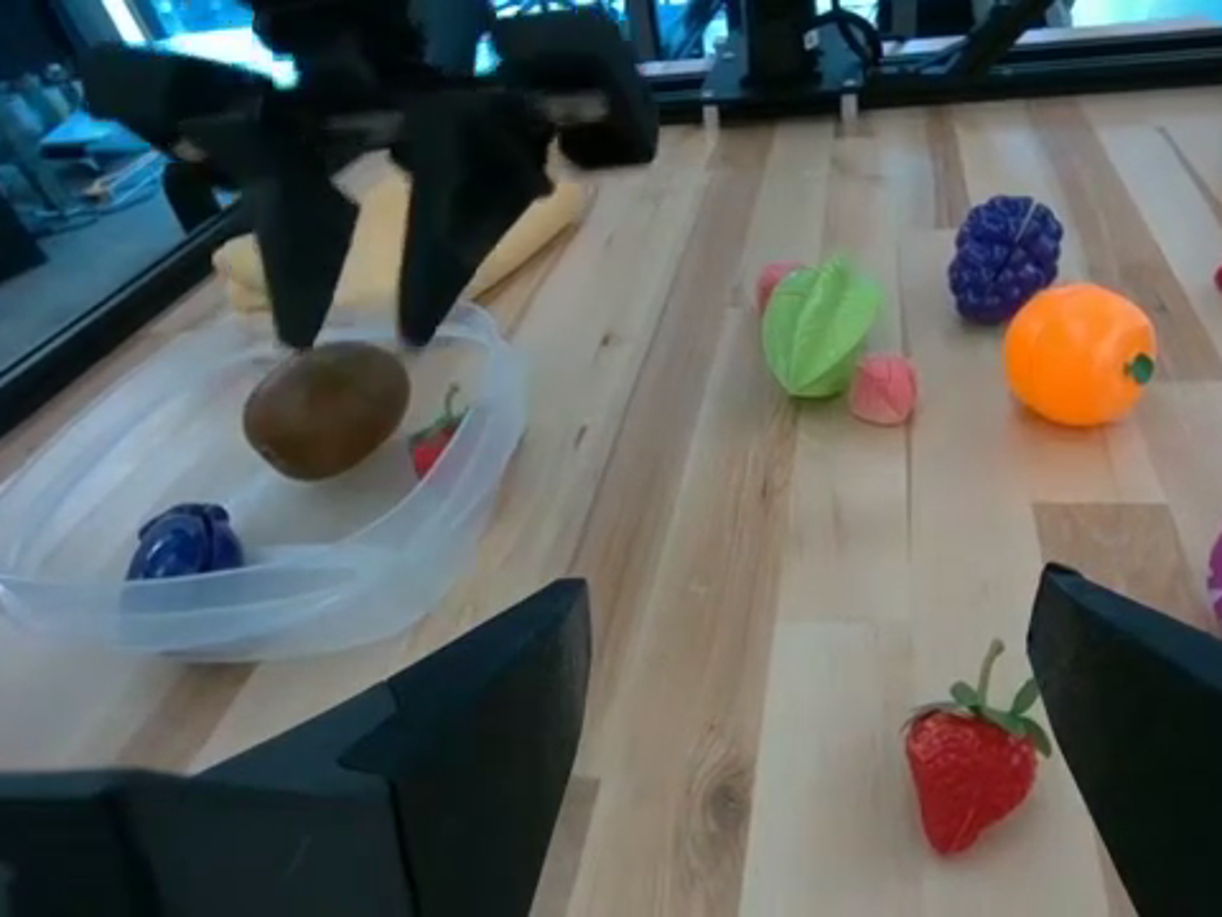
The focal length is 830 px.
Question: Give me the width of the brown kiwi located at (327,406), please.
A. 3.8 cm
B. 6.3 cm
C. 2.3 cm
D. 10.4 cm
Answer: B. 6.3 cm

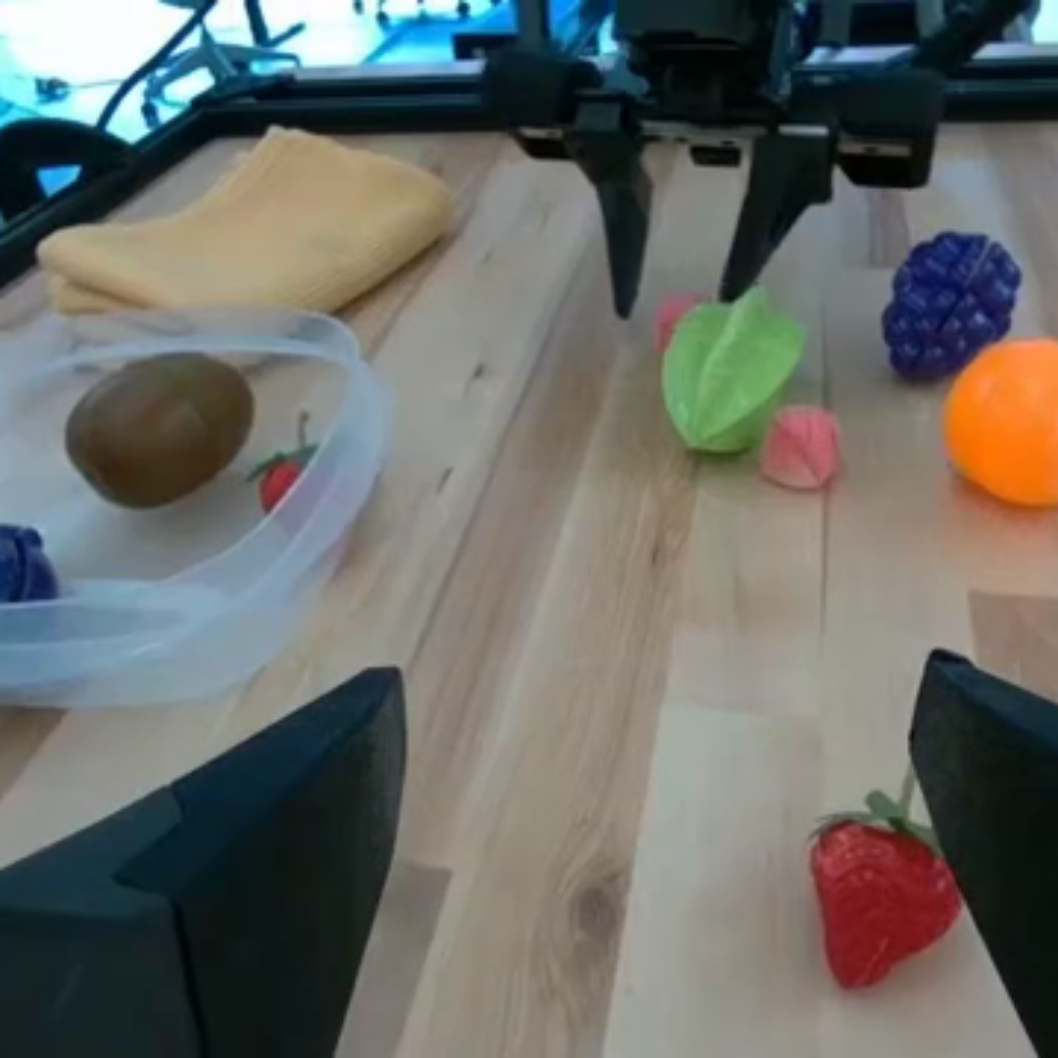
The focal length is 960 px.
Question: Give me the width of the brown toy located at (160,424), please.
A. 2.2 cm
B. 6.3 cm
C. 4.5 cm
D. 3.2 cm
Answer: B. 6.3 cm

